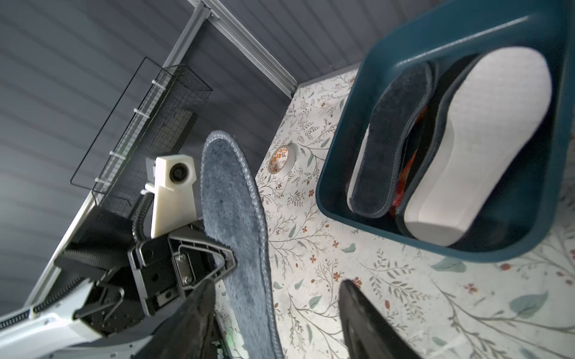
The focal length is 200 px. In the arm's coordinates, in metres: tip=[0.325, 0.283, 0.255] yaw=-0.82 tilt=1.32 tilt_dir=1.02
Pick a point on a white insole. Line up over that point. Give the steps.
White insole: pixel (502, 97)
Where the gripper would land: (438, 339)
Error right in the image ~ 0.170 m
Error up in the image ~ 0.193 m
Image right, in the arm's axes = (cos(yaw), sin(yaw)) = (cos(-0.82), sin(-0.82)) = (0.682, -0.731)
Image up, in the arm's axes = (-sin(yaw), cos(yaw)) = (0.731, 0.682)
Move = error right * image right + error up * image up = 0.170 * (0.682, -0.731) + 0.193 * (0.731, 0.682) = (0.257, 0.007) m
Goal = tip + move = (0.325, 0.283) + (0.257, 0.007) = (0.582, 0.290) m
Distance to move = sqrt(0.257**2 + 0.007**2) = 0.257 m
Already lined up (within 0.02 m)? 0.257 >= 0.02, so no
